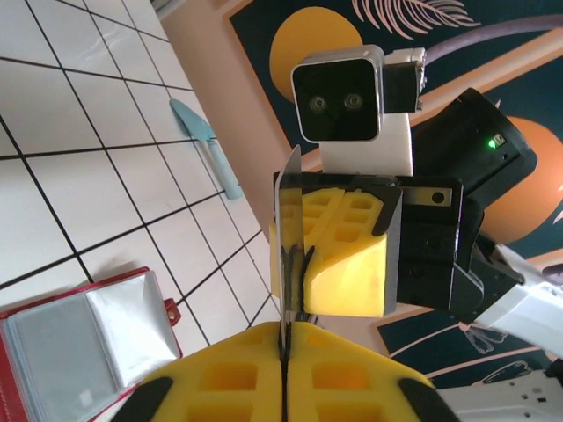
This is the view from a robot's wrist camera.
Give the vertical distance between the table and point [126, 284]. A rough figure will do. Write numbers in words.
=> twenty-four millimetres
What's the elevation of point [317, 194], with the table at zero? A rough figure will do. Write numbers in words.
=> two hundred forty-six millimetres
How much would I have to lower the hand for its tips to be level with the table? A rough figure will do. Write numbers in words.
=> two hundred forty-two millimetres
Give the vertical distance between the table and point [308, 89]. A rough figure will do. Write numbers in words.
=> two hundred sixty-two millimetres
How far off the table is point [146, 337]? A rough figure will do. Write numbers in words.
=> twenty-one millimetres
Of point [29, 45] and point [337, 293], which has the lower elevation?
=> point [29, 45]
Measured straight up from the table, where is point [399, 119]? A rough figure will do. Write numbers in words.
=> two hundred ninety-five millimetres
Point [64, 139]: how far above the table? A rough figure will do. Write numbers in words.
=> zero millimetres
